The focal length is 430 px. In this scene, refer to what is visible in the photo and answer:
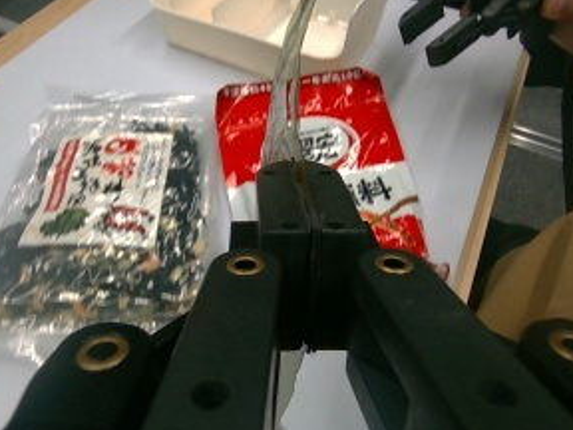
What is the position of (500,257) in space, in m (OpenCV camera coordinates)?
(0.208, 0.042, 0.429)

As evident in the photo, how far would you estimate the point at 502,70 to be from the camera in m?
0.476

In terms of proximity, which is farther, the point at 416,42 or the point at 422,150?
the point at 416,42

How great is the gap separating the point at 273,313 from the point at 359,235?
28 mm

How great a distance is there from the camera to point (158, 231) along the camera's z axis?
1.036 ft

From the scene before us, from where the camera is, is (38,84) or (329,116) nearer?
(329,116)

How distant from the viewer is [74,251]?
0.298 m

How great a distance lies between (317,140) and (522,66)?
0.877ft

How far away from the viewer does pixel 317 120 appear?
1.290ft

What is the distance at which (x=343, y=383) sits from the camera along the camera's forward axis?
0.282m

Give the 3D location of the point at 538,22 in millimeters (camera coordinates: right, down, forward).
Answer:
(179, -137, 315)

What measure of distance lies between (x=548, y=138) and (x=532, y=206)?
275 mm

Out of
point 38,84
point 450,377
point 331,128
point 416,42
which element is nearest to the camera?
point 450,377

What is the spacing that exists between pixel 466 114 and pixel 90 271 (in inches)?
14.59

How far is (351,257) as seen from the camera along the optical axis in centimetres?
8.7

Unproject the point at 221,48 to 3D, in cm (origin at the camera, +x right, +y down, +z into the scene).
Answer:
(-6.7, -17.2, 44.4)

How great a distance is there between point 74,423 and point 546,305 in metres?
0.335

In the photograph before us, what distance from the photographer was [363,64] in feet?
1.563

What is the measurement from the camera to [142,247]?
0.306 metres

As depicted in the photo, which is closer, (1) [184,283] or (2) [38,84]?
(1) [184,283]

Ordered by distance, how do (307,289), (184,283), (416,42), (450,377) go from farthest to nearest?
(416,42)
(184,283)
(307,289)
(450,377)

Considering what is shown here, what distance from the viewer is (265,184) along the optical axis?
0.110 meters

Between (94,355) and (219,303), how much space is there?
2.0cm
